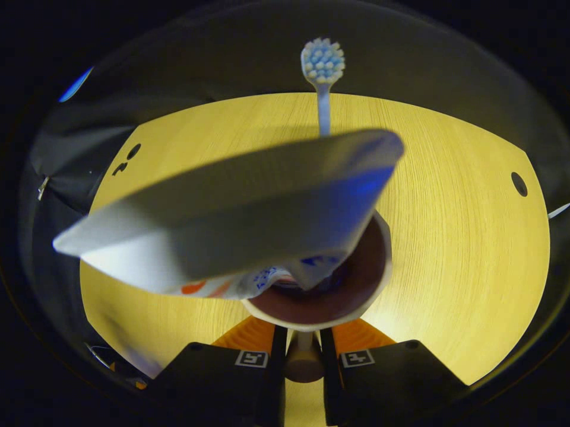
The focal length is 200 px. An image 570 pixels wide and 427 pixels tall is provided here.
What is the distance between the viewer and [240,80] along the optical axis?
25.7cm

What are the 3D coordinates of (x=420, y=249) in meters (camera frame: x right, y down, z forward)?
(0.145, 0.043, 0.163)

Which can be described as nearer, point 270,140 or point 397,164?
point 397,164

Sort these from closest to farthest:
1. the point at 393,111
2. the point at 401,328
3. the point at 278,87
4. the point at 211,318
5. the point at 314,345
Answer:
the point at 314,345 < the point at 401,328 < the point at 211,318 < the point at 393,111 < the point at 278,87

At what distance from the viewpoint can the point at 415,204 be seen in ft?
0.595

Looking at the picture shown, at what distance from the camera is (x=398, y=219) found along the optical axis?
0.181 m

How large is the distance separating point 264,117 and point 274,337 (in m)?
0.322

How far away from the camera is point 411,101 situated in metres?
0.224

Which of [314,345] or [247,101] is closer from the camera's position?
[314,345]

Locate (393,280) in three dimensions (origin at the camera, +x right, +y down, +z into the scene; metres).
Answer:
(0.109, 0.078, 0.160)

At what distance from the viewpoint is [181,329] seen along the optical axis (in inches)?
7.25

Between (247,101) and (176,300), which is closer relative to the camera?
(176,300)

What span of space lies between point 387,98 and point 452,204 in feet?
0.774

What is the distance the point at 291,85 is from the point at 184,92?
227mm

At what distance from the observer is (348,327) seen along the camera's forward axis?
87 mm

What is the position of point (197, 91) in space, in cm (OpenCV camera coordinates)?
(-18.8, -28.6, 28.4)

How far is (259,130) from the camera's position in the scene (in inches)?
10.51

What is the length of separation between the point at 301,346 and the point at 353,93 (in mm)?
387

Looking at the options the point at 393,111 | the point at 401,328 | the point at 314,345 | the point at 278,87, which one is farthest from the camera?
the point at 278,87

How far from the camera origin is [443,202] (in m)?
0.173

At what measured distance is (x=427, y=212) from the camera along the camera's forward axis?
0.573 feet

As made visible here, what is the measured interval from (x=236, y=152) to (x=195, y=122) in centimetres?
17.3

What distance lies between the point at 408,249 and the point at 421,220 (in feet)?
0.139
